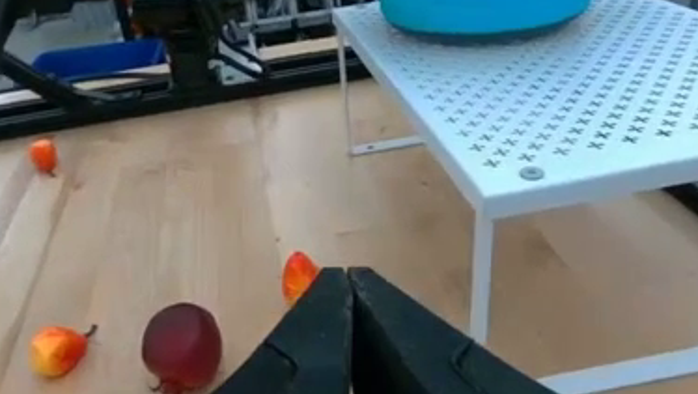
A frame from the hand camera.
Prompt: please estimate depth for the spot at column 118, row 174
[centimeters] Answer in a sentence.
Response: The distance between the camera and the spot at column 118, row 174 comes out to 58.7 cm.

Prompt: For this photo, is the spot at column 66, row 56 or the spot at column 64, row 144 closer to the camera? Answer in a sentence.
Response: Between the spot at column 66, row 56 and the spot at column 64, row 144, the one closer to the camera is the spot at column 64, row 144.

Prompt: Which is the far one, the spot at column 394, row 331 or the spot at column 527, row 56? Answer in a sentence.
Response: Of the spot at column 394, row 331 and the spot at column 527, row 56, the one farther from the camera is the spot at column 527, row 56.

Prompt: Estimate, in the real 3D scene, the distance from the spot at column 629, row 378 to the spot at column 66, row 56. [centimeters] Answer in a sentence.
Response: Measured in 3D, the distance from the spot at column 629, row 378 to the spot at column 66, row 56 is 255.9 cm.

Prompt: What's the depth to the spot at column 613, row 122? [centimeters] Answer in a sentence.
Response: Relative to the camera, the spot at column 613, row 122 sits at a depth of 30.1 cm.

